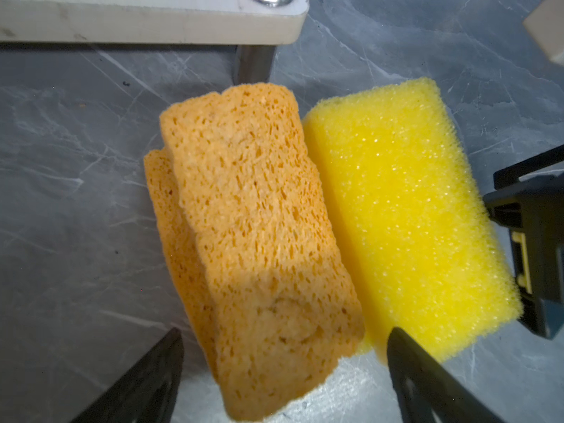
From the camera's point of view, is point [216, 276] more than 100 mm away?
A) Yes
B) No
B)
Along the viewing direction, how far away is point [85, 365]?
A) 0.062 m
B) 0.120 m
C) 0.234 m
B)
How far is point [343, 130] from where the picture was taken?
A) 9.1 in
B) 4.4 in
B)
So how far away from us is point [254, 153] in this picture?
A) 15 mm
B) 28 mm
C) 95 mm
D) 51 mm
C)
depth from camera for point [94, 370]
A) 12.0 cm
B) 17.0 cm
A)
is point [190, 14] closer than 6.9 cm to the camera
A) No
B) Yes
A)
